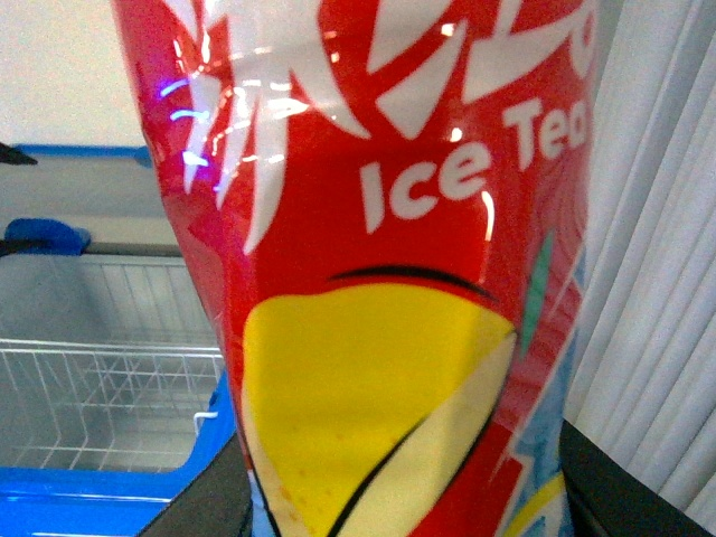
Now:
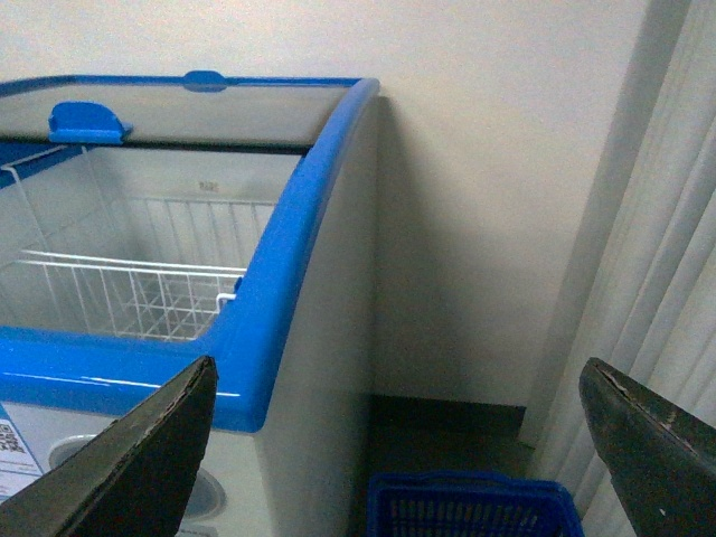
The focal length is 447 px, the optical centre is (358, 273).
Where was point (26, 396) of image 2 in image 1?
out of view
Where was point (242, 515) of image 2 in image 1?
out of view
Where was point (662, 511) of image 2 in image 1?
on the gripper
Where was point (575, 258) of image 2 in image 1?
hidden
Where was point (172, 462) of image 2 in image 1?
on the gripper
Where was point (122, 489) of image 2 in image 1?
on the gripper
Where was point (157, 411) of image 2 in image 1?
on the gripper
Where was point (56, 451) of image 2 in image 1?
out of view
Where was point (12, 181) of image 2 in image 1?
out of view
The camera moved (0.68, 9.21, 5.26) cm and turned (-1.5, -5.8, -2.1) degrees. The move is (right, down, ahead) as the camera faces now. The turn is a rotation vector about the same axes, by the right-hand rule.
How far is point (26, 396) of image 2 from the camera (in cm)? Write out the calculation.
Match in image 1: out of view, so can't triangulate
Depth by eye ≈ 23.5 cm
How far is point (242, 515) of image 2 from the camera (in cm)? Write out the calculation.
Match in image 1: out of view, so can't triangulate
Depth by eye ≈ 26.8 cm
